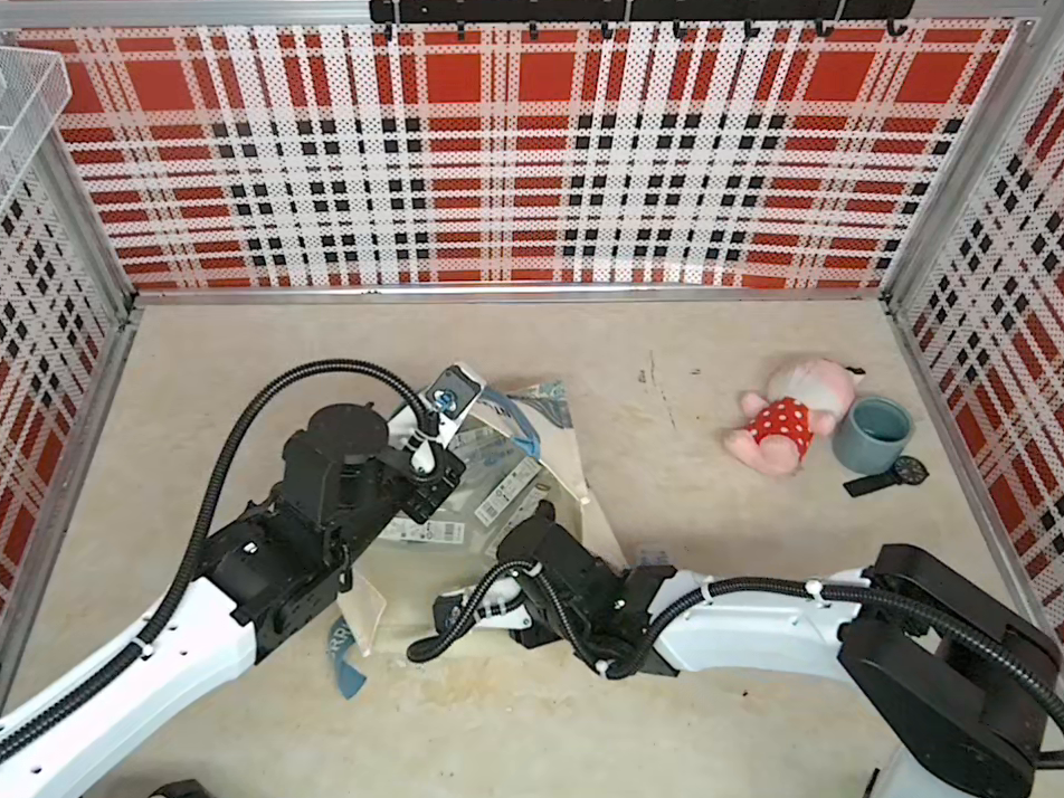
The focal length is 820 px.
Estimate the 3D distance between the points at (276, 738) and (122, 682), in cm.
42.1
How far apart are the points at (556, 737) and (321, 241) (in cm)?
75.9
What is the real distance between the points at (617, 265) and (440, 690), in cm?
69.7
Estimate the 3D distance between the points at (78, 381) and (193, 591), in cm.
76.1
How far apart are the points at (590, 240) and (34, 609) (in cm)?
88.1
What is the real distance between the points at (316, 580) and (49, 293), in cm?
75.0
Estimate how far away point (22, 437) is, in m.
1.03
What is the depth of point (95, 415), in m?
1.14
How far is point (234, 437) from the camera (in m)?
0.59
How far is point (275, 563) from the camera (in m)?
0.55
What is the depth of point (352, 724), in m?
0.85
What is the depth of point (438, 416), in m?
0.61
